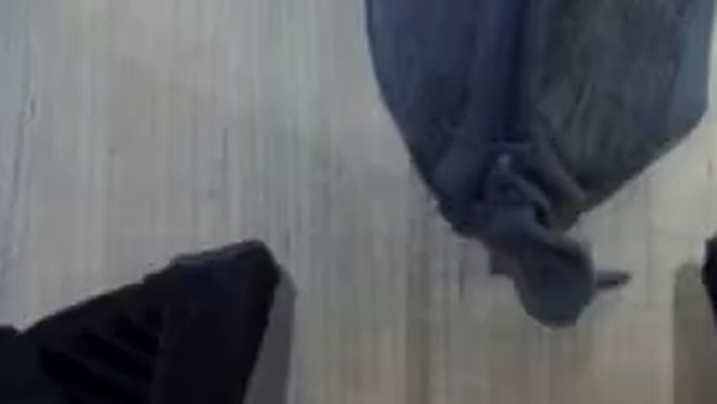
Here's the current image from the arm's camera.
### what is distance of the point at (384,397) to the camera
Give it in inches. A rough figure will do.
9 inches

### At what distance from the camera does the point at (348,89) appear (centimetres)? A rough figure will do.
24 centimetres

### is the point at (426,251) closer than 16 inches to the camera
yes

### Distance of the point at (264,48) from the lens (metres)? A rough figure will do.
0.24 metres

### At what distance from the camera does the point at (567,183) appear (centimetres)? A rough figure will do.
19 centimetres

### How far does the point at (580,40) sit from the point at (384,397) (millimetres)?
100 millimetres

